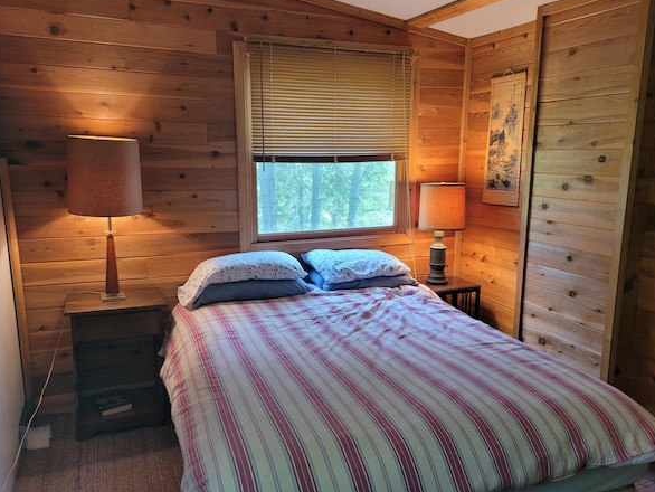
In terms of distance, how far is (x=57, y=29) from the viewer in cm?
264

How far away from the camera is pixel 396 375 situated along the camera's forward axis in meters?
1.88

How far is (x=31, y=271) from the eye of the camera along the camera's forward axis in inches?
109

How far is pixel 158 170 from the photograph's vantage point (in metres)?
2.92

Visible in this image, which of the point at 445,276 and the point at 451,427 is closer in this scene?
the point at 451,427

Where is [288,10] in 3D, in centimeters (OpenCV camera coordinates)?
(-23, -140, 304)

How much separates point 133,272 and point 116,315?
15.8 inches

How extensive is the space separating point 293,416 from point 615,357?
177 centimetres

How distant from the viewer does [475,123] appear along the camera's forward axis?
348 cm

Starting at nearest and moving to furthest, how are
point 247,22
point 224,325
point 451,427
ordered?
point 451,427 → point 224,325 → point 247,22

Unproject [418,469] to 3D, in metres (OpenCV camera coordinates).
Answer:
(0.25, 0.62, 1.44)

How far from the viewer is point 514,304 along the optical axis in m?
3.15

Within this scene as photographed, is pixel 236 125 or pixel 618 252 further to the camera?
pixel 236 125

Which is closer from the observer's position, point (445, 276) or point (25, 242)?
point (25, 242)

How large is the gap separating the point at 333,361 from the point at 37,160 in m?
1.91

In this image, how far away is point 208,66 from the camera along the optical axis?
9.60 feet

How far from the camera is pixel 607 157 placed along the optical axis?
2437 millimetres

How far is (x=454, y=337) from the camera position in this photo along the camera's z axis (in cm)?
226

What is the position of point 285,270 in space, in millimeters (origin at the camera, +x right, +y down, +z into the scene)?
(-233, 133, 2853)

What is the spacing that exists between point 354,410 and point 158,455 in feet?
4.52

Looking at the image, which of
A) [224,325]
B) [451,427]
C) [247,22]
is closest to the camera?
[451,427]

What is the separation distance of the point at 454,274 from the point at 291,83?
1.78m

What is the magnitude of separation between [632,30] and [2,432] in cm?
326
